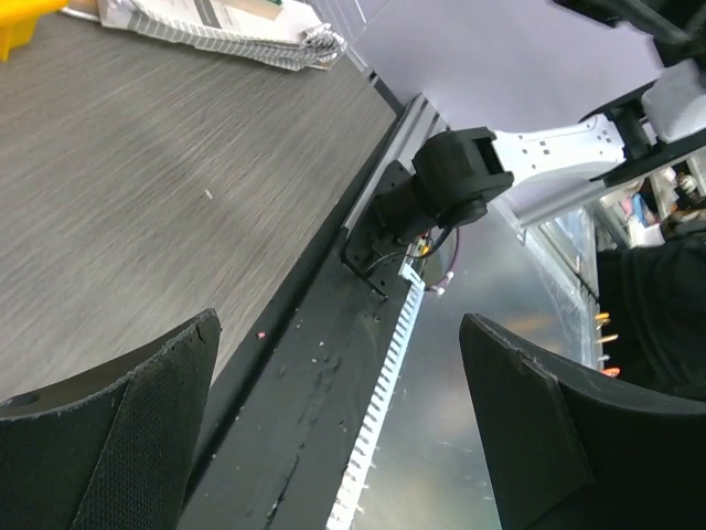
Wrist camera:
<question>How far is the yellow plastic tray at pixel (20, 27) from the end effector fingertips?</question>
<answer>30.4 cm</answer>
